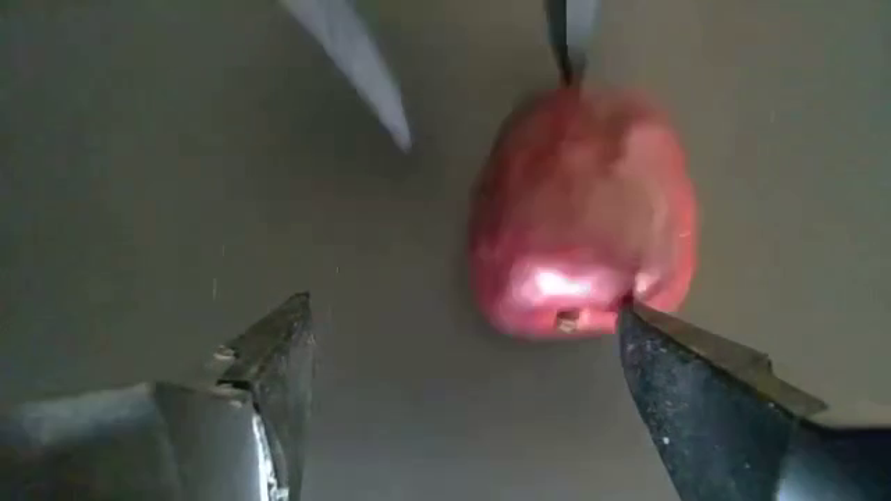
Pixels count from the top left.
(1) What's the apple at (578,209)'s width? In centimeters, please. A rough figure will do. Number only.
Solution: 6
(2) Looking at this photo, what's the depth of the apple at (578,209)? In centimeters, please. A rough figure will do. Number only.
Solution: 11
